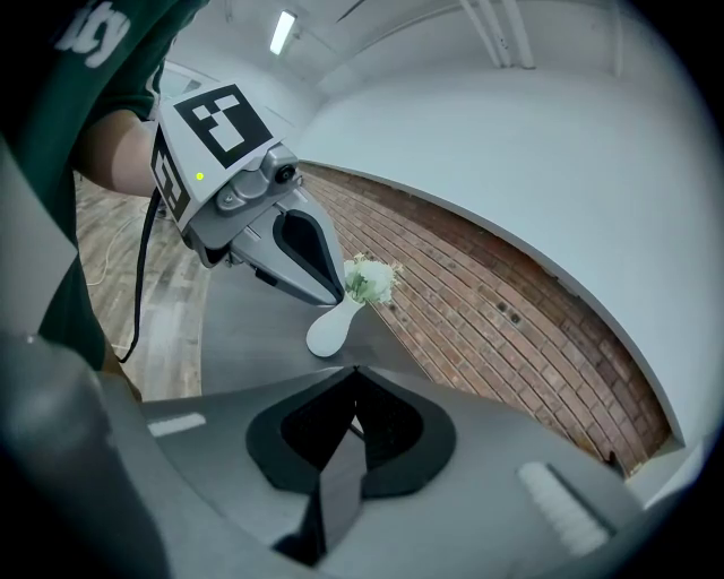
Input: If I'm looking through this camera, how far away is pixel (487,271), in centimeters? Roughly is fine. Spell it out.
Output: Sixty-six centimetres.
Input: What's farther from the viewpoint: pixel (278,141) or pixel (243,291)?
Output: Pixel (243,291).
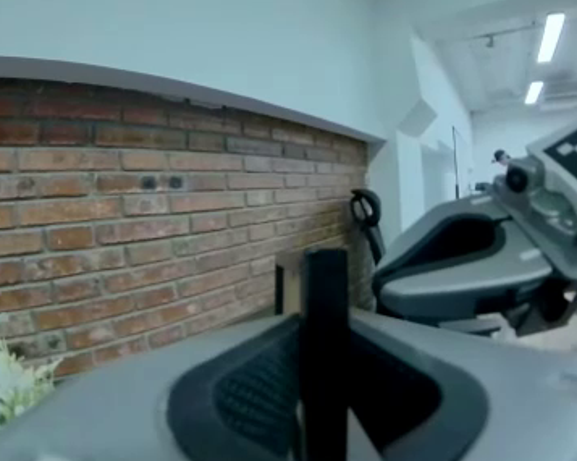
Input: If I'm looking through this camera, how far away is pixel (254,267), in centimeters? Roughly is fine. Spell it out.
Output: Eighty-five centimetres.
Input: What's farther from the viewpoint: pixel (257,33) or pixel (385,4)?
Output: Pixel (385,4).
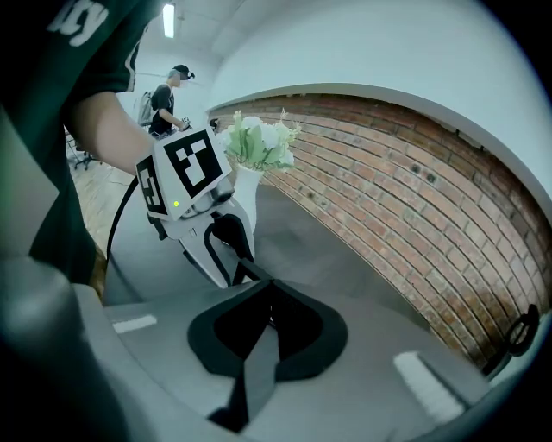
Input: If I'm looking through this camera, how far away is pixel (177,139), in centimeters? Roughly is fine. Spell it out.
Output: Eight centimetres.
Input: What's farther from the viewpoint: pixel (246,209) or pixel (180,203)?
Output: Pixel (246,209).
